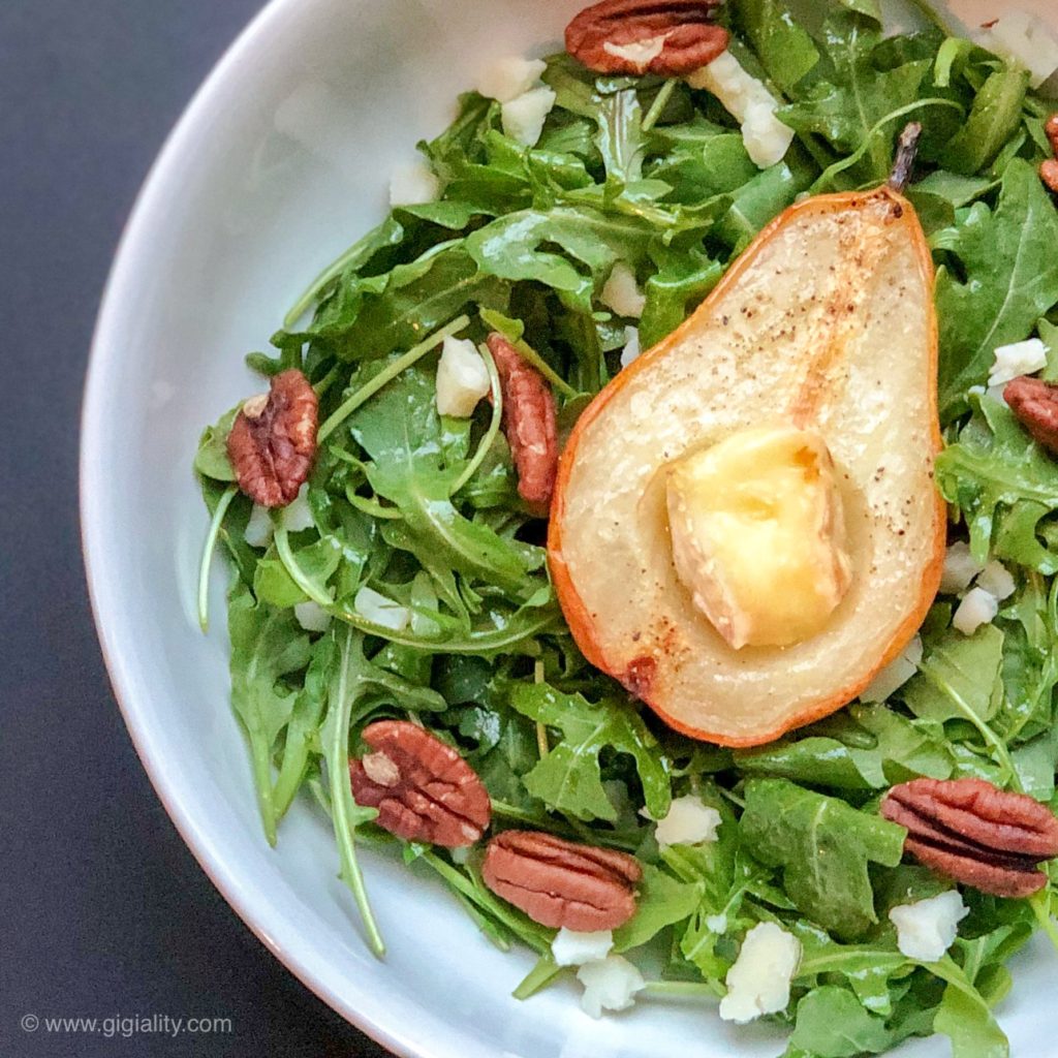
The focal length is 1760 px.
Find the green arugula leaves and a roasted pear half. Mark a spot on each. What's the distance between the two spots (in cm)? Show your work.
Green arugula leaves: at (819, 850), depth ≈ 28.5 cm
Roasted pear half: at (764, 483), depth ≈ 27.7 cm
Difference in the image plane ≈ 6.0 cm
Depth difference = 28.5 − 27.7 = 0.8 cm
Distance = √(difference in the image plane² + depth difference²) = √(6.0² + 0.8²) = 6.1 cm
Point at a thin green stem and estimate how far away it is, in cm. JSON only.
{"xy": [346, 803], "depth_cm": 29.0}
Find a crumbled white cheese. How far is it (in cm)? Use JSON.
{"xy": [747, 107], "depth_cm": 29.7}
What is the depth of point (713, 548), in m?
0.278
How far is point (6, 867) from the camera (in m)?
0.328
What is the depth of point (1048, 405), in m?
0.283
